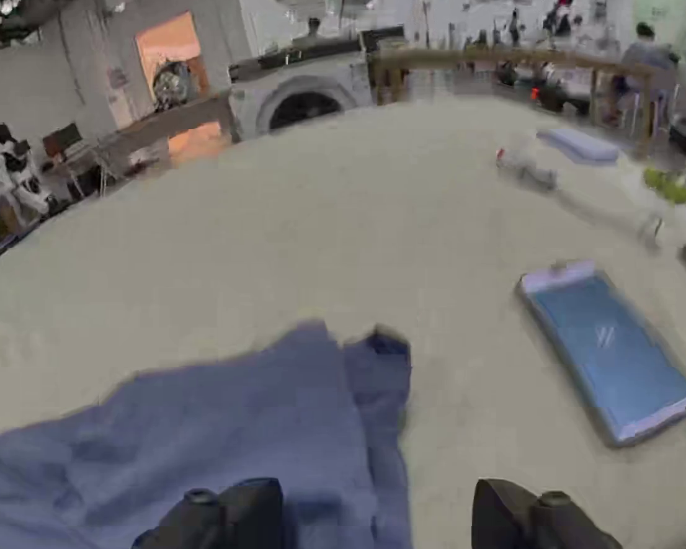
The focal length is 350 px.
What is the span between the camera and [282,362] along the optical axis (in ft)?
0.740

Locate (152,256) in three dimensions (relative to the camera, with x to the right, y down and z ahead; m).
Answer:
(-0.278, -0.034, 0.475)

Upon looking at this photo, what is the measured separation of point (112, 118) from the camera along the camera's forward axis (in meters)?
4.966

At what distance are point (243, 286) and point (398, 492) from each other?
255mm

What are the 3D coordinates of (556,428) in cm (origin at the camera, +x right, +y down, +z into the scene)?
(12.0, 8.4, 16.0)

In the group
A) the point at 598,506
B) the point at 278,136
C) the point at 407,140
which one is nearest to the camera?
the point at 598,506

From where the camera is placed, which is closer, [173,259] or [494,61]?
[173,259]

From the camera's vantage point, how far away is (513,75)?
17.310 ft

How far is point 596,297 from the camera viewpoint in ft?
0.724

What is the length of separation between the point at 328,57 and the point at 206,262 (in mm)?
1334

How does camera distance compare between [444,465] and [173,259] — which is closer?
[444,465]

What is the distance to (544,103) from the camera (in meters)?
3.384

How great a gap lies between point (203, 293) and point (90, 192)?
6.012 metres

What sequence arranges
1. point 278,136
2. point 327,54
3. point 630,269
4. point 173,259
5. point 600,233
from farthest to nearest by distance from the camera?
point 327,54, point 278,136, point 173,259, point 600,233, point 630,269

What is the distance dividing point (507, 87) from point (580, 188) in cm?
642.6

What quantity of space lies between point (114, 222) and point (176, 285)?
480 mm

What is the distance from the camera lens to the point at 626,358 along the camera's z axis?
173mm

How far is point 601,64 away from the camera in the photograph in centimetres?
130.0

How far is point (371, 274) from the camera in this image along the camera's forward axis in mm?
316

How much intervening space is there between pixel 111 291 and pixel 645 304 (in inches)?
23.38

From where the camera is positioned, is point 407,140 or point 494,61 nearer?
point 407,140

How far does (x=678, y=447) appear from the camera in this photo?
0.122m

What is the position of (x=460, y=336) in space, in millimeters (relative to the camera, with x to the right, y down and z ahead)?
(82, 42, 235)
